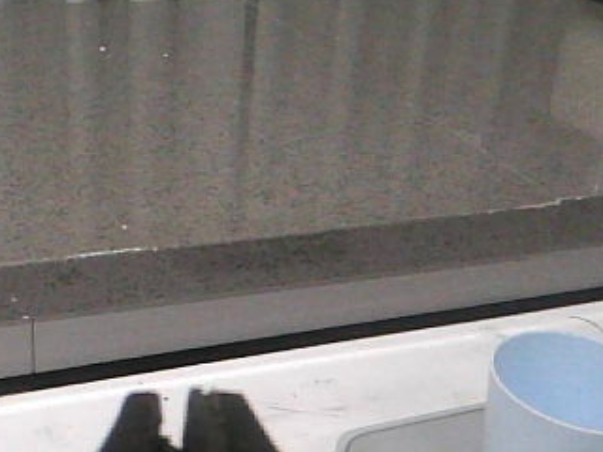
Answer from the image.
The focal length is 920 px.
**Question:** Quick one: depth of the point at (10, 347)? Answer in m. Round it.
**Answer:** 0.56 m

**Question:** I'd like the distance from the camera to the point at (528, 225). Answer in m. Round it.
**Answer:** 0.68 m

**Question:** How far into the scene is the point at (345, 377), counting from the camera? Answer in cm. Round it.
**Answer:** 63 cm

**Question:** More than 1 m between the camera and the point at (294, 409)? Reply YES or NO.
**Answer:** NO

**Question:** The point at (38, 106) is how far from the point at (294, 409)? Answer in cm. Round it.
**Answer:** 36 cm

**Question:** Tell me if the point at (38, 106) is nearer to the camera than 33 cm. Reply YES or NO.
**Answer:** NO

